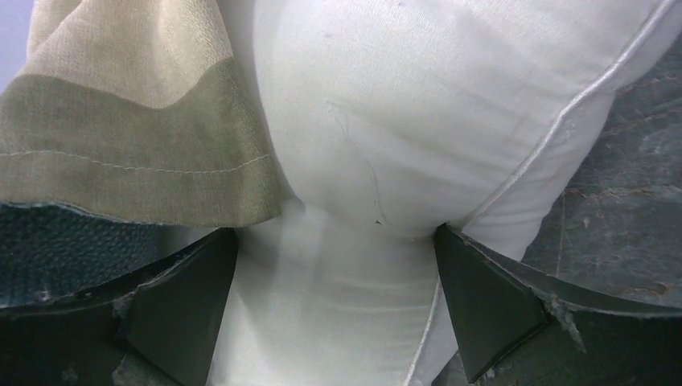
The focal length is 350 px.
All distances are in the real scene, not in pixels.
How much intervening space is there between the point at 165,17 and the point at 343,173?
8.7cm

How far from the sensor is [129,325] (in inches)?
2.86

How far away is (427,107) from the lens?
0.122m

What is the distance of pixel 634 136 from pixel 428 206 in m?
0.138

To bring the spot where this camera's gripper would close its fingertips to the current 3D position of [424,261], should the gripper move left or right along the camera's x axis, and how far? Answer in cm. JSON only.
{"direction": "right", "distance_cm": 3.8}

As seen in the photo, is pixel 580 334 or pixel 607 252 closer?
pixel 580 334

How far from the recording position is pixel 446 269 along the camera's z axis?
5.25 inches

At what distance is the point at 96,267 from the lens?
4.73 inches

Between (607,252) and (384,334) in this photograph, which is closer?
(384,334)

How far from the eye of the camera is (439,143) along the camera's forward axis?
12.6 centimetres

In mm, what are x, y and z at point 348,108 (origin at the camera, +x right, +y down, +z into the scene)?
(3, -31, 127)

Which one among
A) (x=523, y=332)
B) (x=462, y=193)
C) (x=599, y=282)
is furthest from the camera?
(x=599, y=282)

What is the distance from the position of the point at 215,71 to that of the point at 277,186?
0.048 m

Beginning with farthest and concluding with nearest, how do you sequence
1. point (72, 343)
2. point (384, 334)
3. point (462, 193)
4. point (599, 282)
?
point (599, 282) → point (384, 334) → point (462, 193) → point (72, 343)

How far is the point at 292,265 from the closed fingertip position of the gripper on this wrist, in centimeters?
2.3

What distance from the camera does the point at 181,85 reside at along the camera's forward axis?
129 millimetres

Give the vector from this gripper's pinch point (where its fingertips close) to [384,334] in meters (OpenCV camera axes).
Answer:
(0.022, 0.046, 0.007)

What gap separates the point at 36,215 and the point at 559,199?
0.243 metres

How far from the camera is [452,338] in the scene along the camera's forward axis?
0.537 feet

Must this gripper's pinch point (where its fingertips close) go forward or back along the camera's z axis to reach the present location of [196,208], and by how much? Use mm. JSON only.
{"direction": "back", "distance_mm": 25}

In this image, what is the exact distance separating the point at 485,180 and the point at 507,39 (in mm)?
50

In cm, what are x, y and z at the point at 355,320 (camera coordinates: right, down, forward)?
(0.7, 5.6, 15.5)

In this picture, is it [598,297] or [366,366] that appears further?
[366,366]

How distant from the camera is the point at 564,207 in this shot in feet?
0.659

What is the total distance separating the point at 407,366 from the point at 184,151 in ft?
0.444

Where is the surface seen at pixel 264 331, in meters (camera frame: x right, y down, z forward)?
(-0.034, 0.064, 0.161)

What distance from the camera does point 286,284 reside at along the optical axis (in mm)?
153
